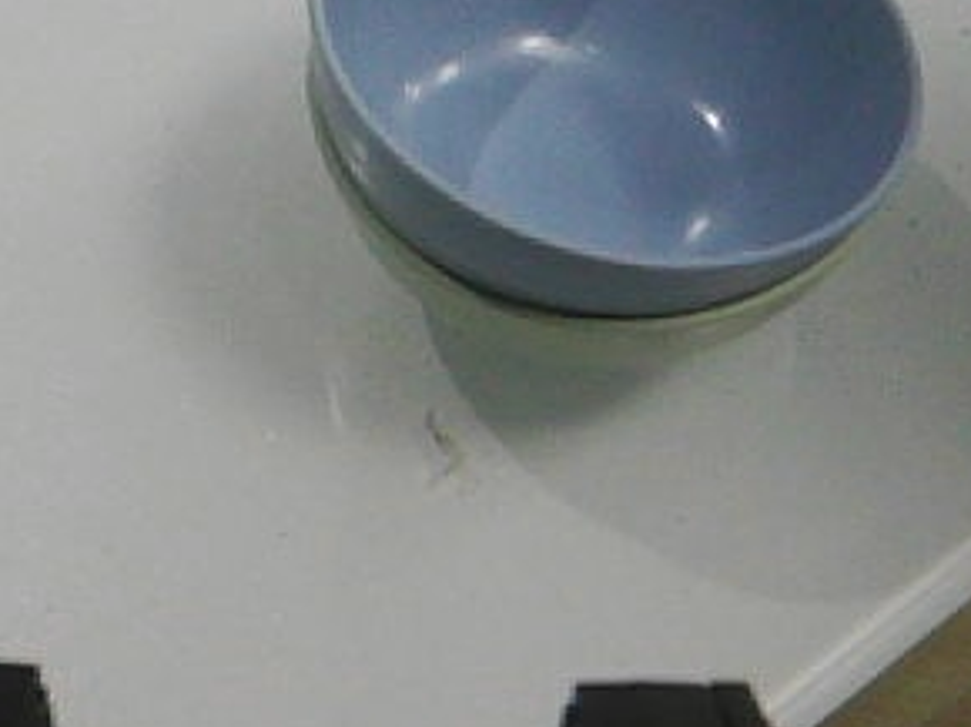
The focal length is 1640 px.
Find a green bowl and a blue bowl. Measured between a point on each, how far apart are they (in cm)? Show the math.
Green bowl: at (718, 316), depth ≈ 33.3 cm
Blue bowl: at (617, 55), depth ≈ 41.0 cm
Offset in the image plane ≈ 6.9 cm
Depth offset = 41.0 − 33.3 = 7.7 cm
Straight-line distance = √(offset in the image plane² + depth offset²) = √(6.9² + 7.7²) = 10.3 cm
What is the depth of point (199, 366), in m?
0.399
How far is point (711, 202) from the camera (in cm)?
39.3
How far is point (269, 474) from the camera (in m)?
0.385
